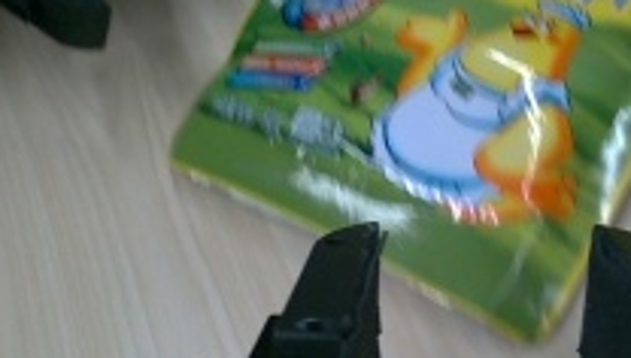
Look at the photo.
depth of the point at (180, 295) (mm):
212
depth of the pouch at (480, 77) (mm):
186
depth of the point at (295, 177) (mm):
196
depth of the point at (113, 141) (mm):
260
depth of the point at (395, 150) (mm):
185
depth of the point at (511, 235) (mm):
165
